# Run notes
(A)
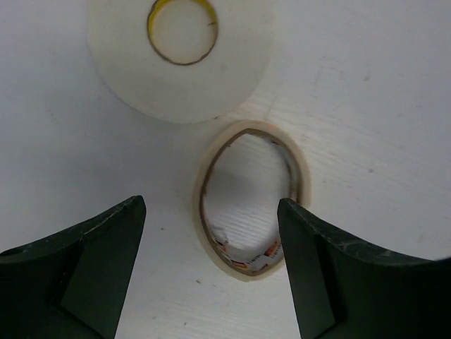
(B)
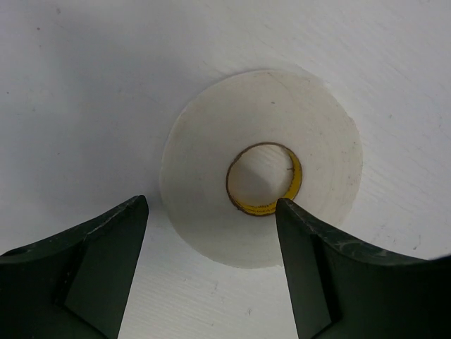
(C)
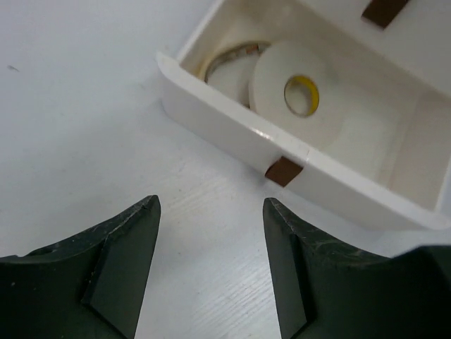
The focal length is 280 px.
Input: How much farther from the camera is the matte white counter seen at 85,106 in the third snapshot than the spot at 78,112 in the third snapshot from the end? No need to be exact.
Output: 10 centimetres.
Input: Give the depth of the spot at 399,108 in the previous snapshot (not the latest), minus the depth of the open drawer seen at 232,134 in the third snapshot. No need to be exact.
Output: -8 centimetres.
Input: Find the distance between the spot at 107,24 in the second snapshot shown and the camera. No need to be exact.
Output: 12 centimetres.
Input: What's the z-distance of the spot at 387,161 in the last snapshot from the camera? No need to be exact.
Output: 31 centimetres.
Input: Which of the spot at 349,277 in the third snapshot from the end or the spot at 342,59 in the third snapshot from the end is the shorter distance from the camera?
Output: The spot at 349,277 in the third snapshot from the end.
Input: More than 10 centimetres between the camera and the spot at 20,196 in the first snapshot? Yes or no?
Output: Yes.
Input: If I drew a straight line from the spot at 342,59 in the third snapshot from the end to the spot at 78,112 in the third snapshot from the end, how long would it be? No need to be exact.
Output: 17 centimetres.
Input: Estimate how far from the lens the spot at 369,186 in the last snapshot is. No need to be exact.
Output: 22 centimetres.
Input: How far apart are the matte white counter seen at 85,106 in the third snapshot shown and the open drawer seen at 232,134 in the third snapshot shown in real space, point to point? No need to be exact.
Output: 15 centimetres.
